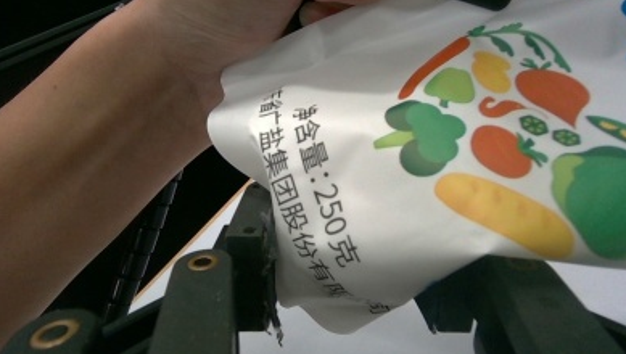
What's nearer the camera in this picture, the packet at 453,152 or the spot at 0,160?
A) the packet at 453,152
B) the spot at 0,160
A
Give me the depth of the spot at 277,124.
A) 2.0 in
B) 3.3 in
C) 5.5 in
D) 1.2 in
B
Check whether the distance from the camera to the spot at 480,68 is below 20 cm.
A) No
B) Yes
B
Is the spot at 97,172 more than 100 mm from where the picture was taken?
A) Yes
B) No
A
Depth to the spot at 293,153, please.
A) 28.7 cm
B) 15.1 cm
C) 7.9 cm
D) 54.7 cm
C
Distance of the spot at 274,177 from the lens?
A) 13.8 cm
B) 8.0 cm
B
